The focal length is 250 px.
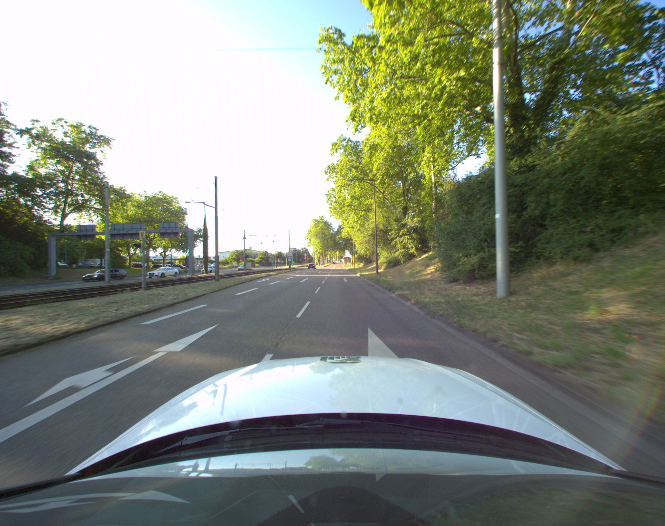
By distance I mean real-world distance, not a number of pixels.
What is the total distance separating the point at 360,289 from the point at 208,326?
9362mm

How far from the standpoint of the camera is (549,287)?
7.04 metres

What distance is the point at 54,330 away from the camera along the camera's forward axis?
18.1ft

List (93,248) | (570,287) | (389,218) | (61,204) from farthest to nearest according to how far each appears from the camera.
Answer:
1. (93,248)
2. (61,204)
3. (389,218)
4. (570,287)

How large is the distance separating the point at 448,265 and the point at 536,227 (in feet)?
12.8

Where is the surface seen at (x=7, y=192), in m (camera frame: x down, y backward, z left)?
(-9.38, -34.18, 45.30)

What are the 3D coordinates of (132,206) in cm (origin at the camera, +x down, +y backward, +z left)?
(-1016, -4654, 3823)

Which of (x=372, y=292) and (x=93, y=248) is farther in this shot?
(x=93, y=248)

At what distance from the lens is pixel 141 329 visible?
6249 millimetres

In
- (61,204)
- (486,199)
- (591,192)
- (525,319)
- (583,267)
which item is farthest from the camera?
(61,204)

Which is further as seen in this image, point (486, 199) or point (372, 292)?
point (372, 292)

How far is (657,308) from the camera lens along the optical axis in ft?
14.0

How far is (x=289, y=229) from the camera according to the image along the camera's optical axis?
49.6 m

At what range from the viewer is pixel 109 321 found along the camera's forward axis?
656 cm

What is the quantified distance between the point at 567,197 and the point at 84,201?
163ft

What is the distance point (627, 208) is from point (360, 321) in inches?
390

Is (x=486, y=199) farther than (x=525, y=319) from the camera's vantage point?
Yes

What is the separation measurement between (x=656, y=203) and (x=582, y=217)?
2.18 metres

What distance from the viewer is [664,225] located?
699cm

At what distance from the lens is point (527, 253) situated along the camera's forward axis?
10.0 meters

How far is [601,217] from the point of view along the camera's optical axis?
8.00 metres

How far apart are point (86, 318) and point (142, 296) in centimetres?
521

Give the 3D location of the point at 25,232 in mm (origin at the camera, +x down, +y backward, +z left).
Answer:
(-3546, -31071, 38966)
